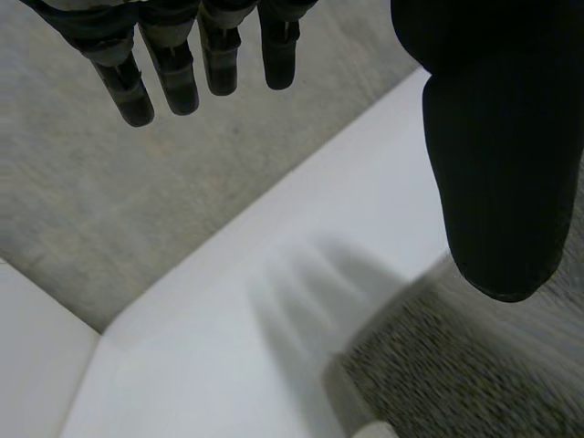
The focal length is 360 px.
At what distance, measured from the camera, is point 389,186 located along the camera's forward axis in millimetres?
302

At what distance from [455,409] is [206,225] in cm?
47.2

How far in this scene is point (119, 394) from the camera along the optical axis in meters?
0.339

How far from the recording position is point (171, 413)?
10.23 inches

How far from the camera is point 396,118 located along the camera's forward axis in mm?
441

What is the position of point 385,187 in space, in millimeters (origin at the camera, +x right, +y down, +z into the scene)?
(79, -29, 305)

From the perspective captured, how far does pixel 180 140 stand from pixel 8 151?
0.216m

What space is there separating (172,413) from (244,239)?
0.748ft

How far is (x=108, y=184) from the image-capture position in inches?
19.86

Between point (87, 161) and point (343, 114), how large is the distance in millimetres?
382

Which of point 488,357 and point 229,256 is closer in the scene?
point 488,357

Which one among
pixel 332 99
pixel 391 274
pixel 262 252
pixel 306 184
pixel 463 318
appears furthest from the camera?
pixel 332 99

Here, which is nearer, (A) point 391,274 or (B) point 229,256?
(A) point 391,274

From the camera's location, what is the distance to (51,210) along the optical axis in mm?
494

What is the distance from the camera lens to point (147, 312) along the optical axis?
470 millimetres

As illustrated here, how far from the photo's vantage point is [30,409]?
36.2 cm

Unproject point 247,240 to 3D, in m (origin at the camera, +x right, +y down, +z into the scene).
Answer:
(-0.055, 0.022, 0.438)
